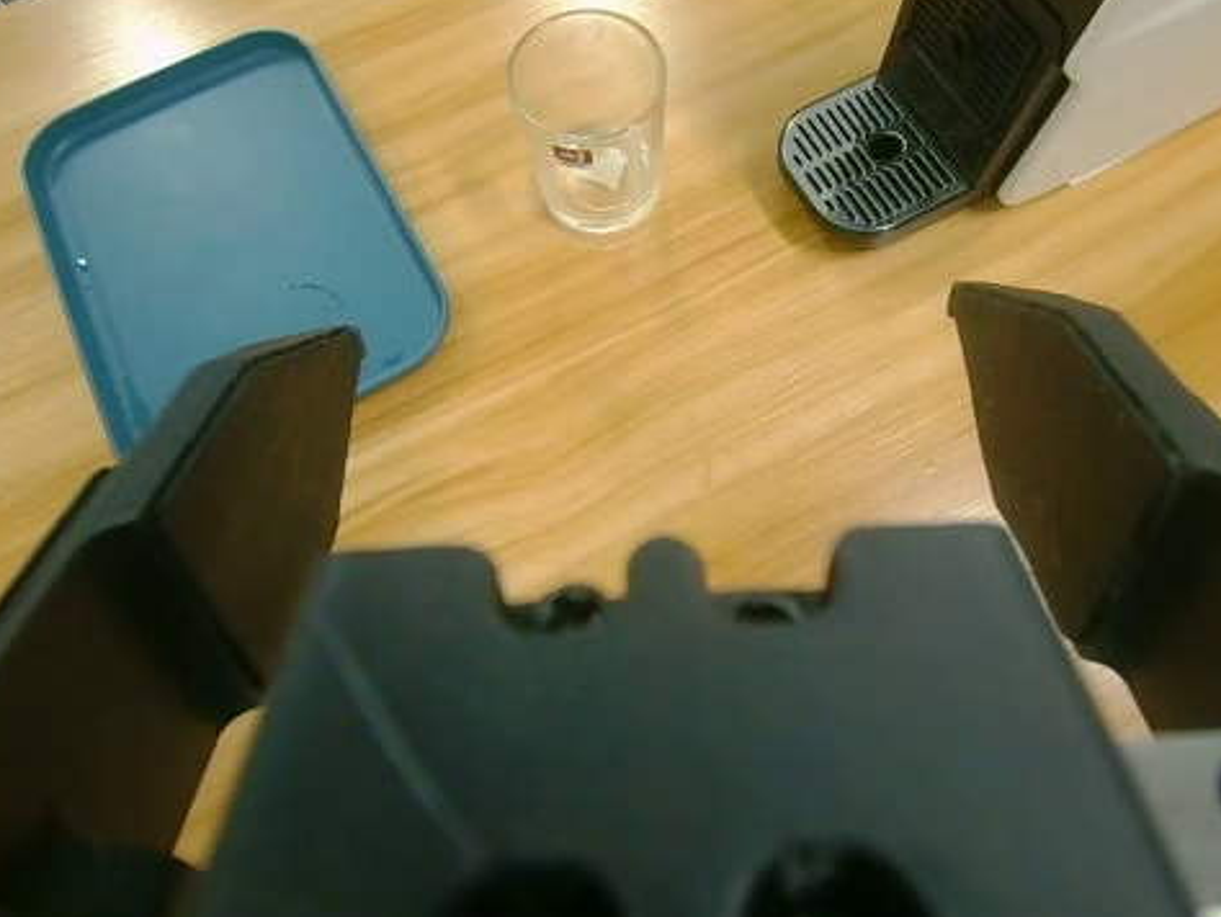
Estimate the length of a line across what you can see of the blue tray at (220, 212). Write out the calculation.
True size ~ 17.1 cm
Opposite edges: (63, 297), (385, 186)
Size in the image = sqrt((385 - 63)**2 + (297 - 186)**2) = 341 px
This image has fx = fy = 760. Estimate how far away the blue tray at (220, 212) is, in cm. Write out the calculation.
Depth = focal length * true size / size in the image = 760 * 17.1 / 341 = 38.1 cm
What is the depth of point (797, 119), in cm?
39.9
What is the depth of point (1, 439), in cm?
37.2
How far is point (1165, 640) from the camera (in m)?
0.08
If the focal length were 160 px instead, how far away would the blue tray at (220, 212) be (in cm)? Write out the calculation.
Depth = focal length * true size / size in the image = 160 * 17.1 / 341 = 8.0 cm
